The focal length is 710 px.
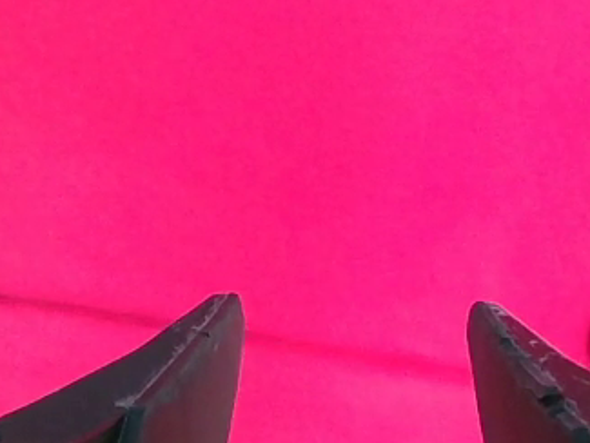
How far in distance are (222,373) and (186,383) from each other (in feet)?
0.09

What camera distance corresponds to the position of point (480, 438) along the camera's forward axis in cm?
37.7

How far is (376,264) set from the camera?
33.2 cm

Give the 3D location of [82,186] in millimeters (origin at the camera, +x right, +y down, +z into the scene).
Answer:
(-80, -13, 276)

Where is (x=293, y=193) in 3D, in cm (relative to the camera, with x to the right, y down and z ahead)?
(0.0, -1.2, 30.9)

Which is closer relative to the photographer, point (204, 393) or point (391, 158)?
point (204, 393)

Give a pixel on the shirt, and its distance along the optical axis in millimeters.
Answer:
[325,88], 304 millimeters

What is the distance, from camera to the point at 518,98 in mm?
344

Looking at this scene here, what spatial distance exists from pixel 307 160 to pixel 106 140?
84 mm

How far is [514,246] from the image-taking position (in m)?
0.36

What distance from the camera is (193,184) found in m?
0.29

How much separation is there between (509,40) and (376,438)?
20.7 cm

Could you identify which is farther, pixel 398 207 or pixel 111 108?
pixel 398 207

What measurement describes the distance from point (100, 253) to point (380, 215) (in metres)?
0.12

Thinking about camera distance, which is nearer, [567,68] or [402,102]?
[402,102]

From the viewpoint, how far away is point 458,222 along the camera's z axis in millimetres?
345

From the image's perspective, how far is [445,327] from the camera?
0.35 metres

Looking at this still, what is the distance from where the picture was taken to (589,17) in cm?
35.1
